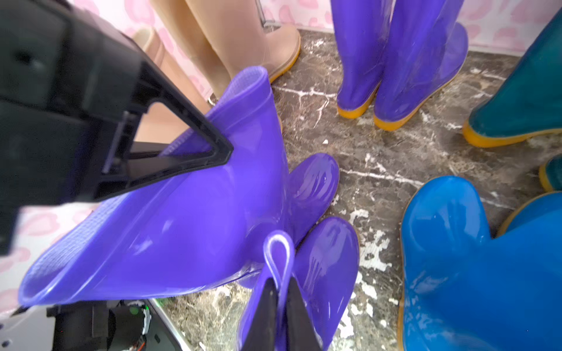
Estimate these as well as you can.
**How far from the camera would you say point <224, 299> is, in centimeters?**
I'd say 33.9 centimeters.

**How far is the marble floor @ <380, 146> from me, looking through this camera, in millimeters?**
Estimated at 366 millimeters.

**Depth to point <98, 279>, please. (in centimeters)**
11.8 centimeters or so.

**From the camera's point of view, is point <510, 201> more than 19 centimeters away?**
yes

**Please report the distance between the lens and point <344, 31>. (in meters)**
It's 0.242 meters away.

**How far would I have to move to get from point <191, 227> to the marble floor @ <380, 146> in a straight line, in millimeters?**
I'd say 350 millimeters.

